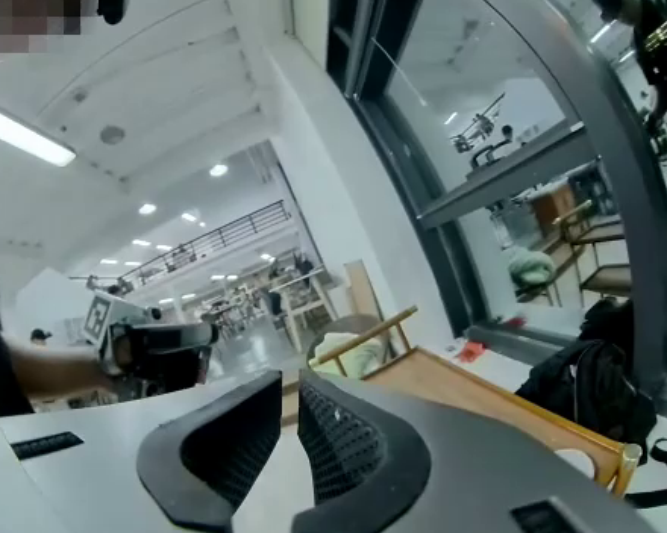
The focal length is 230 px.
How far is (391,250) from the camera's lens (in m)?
1.136

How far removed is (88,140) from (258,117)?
1718 millimetres

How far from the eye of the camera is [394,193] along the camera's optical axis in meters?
1.144

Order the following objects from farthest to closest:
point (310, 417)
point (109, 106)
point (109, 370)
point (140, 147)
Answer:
point (140, 147), point (109, 106), point (109, 370), point (310, 417)

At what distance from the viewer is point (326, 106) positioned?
1117 mm

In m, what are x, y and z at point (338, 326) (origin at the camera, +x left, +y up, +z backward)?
(-0.041, -0.397, -1.510)

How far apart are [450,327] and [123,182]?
3.356 metres

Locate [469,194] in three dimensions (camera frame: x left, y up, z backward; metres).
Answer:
(-0.478, 0.244, -0.747)

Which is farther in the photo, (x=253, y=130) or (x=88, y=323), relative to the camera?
(x=253, y=130)

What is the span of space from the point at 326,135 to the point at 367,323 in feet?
3.586

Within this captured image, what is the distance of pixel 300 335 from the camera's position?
2.638 m

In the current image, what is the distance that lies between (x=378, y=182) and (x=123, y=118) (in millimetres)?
2133

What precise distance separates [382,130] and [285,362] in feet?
7.550

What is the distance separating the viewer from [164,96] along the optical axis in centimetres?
129.4

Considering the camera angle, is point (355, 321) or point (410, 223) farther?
point (355, 321)

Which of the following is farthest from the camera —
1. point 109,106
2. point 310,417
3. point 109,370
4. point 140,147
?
point 140,147

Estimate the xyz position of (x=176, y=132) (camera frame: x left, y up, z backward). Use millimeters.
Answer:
(1538, 1386, -1763)

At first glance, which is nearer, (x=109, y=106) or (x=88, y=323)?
(x=88, y=323)

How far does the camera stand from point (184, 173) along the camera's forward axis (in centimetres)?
203.2

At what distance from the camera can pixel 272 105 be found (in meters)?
1.834

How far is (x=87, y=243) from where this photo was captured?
2.041m

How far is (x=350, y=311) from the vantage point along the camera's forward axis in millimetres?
2317

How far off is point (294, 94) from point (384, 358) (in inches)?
63.81
